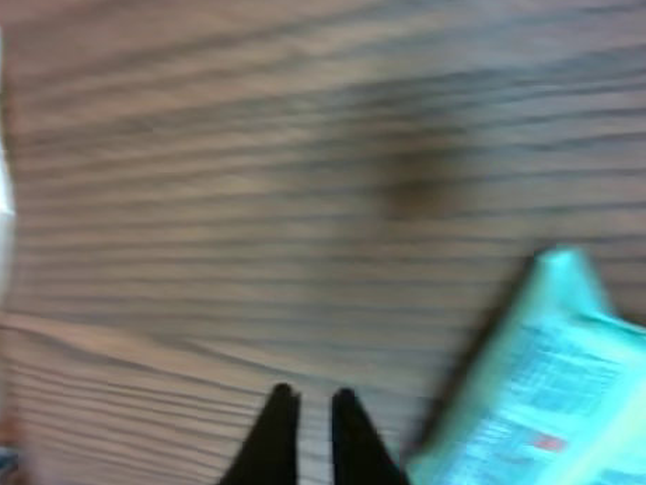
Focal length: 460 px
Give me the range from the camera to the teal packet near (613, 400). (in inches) I'd estimate 5 in.
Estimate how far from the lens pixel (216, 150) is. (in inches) Pixel (216, 150) sits about 6 in away.
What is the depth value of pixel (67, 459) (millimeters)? It's 192 mm away.
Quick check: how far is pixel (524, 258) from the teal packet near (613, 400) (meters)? roughly 0.04 m
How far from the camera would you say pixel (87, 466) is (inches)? Looks like 8 in.
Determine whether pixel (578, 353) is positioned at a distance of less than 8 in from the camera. yes
